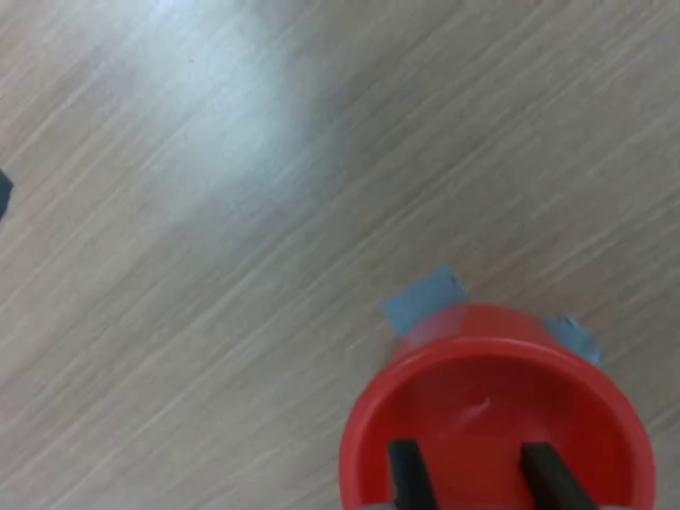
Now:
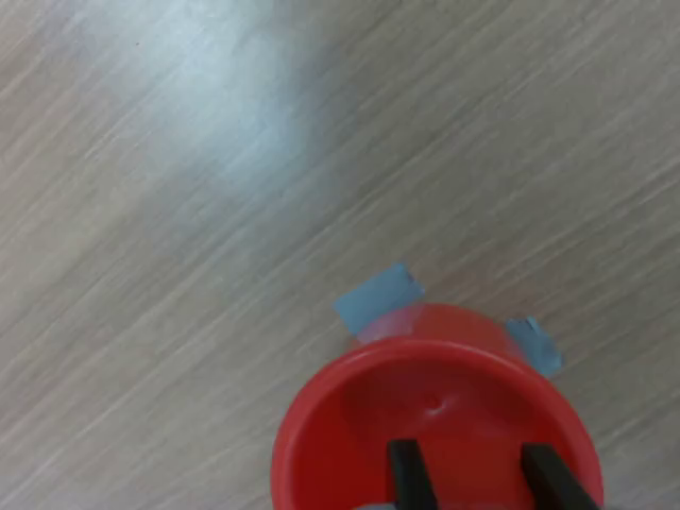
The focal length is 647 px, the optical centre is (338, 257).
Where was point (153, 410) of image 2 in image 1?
[206, 410]
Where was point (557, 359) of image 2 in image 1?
[598, 354]
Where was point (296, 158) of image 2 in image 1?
[345, 167]
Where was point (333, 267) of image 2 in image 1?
[380, 269]
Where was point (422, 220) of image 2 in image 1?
[466, 223]
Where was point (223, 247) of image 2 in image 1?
[274, 252]
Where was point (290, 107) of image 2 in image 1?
[339, 118]
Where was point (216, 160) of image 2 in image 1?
[267, 170]
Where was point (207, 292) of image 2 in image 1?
[259, 296]
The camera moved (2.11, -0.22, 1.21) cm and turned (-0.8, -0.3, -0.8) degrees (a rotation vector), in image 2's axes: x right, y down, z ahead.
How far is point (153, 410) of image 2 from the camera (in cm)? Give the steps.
Same point in image 1: (206, 410)
Lens distortion: small
Without the rotation = (206, 410) rotated by (0.8, 0.3, 0.8) degrees = (208, 399)
Parallax in x = 208 - 153 = 55 px
Pixels from centre = 208 - 338 = -130 px
Depth = (focal length × move right - pixels from centre × move ahead) / parallax = (647 × 2.11 - (-130) × 1.21) / 55 = (1365.17 - (-157.3)) / 55 = 1522.47 / 55 = 27.7 cm
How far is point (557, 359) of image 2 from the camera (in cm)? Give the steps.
Same point in image 1: (598, 354)
Lens distortion: small
Without the rotation = (598, 354) rotated by (0.8, 0.3, 0.8) degrees = (600, 349)
Parallax in x = 600 - 557 = 43 px
Pixels from centre = 600 - 338 = 262 px
Depth = (focal length × move right - pixels from centre × move ahead) / parallax = (647 × 2.11 - 262 × 1.21) / 43 = (1365.17 - 317.02) / 43 = 1048.15 / 43 = 24.4 cm
